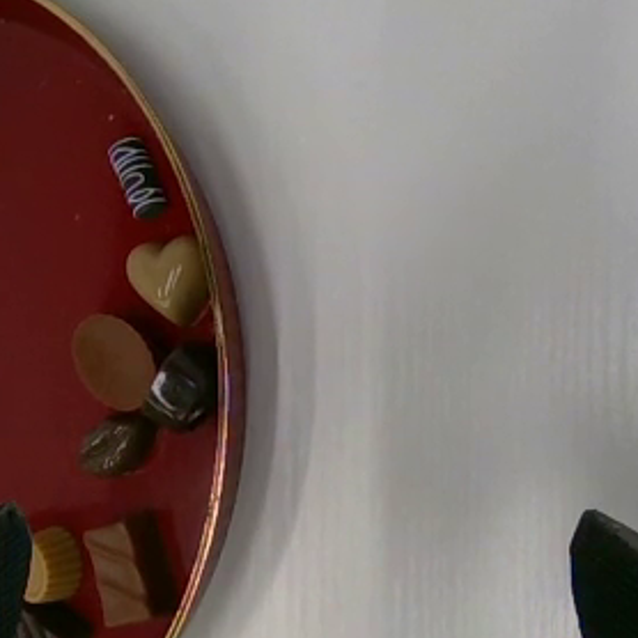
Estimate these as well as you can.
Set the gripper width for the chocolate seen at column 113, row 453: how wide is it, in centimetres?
2.3 cm

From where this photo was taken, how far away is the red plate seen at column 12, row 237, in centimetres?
31.9 cm

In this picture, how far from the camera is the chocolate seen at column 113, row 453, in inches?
11.4 in

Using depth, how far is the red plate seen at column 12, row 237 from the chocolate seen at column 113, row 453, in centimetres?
9.1 cm

